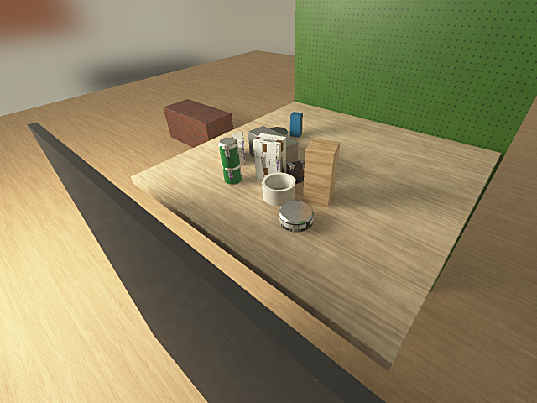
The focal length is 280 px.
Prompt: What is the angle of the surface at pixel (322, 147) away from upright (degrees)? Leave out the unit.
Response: 90

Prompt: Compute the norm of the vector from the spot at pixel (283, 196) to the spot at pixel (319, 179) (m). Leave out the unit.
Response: 0.10

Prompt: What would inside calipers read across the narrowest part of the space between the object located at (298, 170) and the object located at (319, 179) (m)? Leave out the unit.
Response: 0.04

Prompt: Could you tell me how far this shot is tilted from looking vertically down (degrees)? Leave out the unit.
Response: 52

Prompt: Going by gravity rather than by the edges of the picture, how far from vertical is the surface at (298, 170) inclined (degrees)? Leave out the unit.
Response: 1

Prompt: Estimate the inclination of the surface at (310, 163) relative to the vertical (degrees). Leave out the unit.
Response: 0

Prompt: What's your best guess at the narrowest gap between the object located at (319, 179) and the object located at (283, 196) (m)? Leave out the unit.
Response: 0.03

